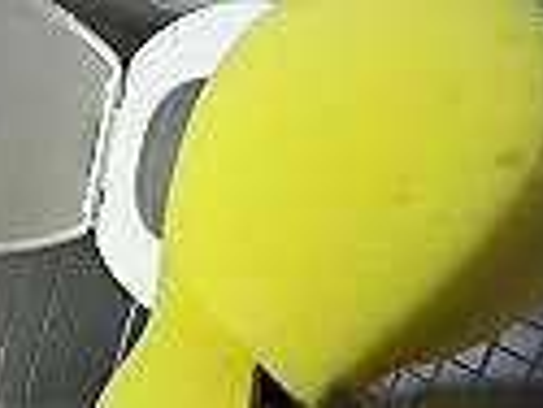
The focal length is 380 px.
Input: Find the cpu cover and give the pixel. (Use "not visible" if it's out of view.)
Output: not visible
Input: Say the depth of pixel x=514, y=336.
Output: 58.9 centimeters
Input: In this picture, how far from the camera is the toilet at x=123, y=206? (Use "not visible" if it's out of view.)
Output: 52.9 centimeters
